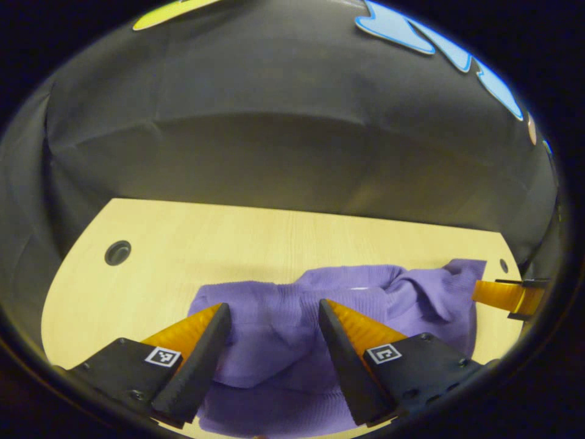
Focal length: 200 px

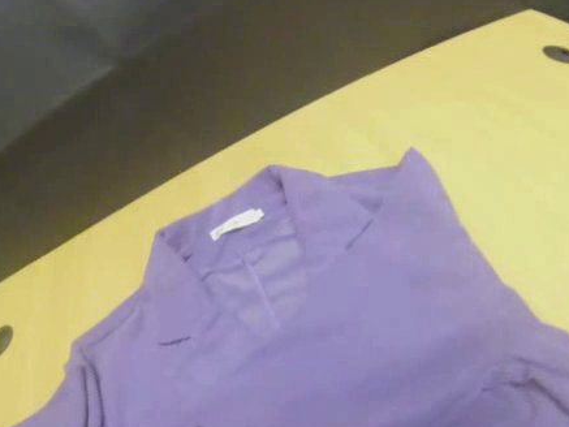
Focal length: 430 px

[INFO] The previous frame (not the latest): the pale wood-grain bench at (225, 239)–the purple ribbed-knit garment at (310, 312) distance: 0.190 m.
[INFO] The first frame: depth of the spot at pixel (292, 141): 0.241 m.
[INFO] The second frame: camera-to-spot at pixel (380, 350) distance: 0.261 m.
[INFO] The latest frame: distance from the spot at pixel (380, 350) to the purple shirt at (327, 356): 0.040 m.
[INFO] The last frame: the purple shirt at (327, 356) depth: 0.277 m.
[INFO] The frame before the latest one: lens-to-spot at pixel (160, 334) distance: 0.073 m.
